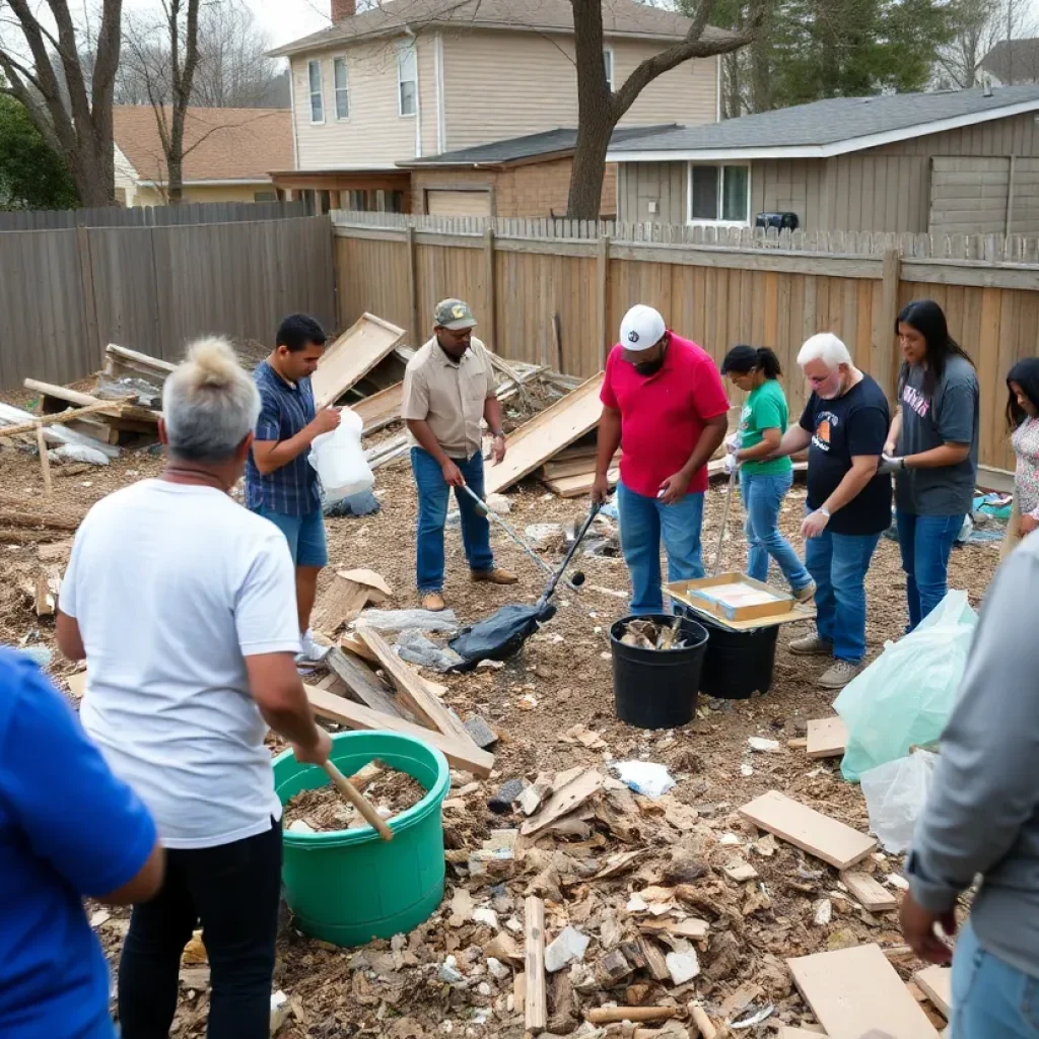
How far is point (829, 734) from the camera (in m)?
4.95
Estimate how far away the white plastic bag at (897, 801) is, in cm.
413.3
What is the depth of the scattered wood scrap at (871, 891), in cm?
386.5
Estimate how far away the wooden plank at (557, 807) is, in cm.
427.0
